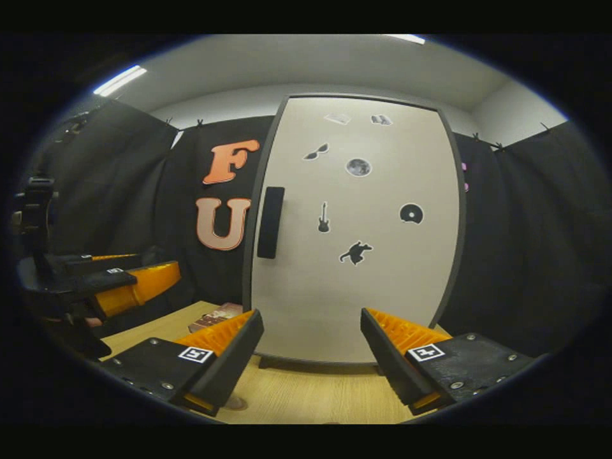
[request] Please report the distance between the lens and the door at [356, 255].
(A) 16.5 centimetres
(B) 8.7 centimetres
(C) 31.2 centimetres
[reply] C
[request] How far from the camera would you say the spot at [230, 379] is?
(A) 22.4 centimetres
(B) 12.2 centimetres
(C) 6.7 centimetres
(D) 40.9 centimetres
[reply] C
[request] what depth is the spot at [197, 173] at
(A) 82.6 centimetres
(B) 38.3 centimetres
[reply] A
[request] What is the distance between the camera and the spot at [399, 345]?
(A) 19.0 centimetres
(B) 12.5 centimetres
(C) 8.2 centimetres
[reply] C
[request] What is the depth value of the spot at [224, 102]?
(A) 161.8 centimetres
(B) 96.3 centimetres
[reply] B
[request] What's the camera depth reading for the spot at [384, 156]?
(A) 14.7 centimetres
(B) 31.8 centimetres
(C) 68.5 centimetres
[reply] B
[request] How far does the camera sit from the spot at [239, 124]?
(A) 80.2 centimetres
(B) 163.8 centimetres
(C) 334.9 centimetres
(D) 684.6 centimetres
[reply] A
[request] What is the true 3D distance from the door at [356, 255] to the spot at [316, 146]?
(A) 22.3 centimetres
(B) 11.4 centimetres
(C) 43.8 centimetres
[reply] A
